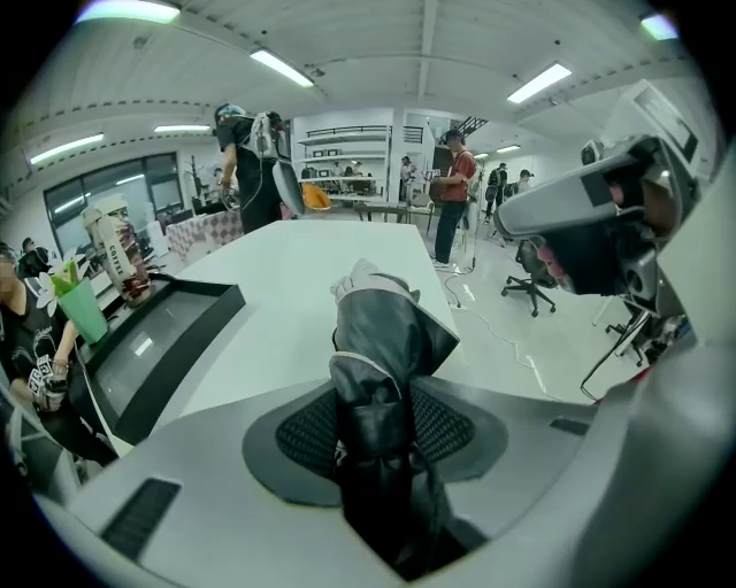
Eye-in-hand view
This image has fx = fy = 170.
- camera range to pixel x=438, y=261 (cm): 230
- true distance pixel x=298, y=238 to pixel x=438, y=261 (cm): 217
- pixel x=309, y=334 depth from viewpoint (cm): 19
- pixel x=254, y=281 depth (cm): 28
